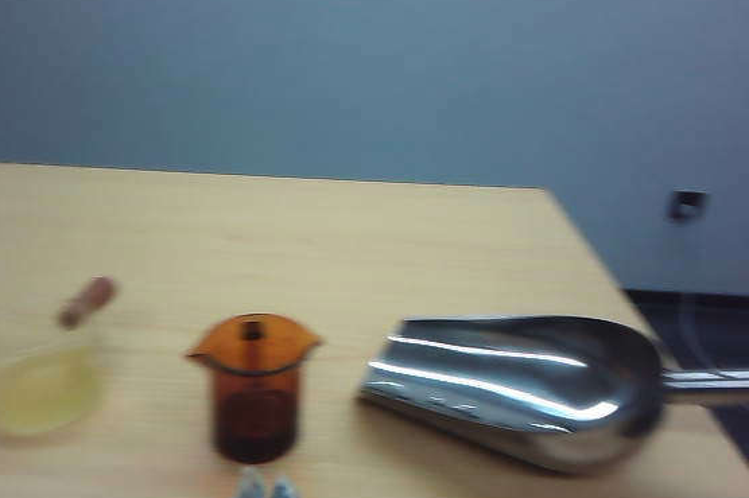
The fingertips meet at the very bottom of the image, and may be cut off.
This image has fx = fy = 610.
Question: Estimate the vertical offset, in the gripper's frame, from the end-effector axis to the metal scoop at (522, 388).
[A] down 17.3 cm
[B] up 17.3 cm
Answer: A

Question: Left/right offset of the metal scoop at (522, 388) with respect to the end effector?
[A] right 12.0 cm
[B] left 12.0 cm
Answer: A

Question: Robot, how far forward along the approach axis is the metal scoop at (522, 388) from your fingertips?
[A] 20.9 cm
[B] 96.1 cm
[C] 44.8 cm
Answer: A

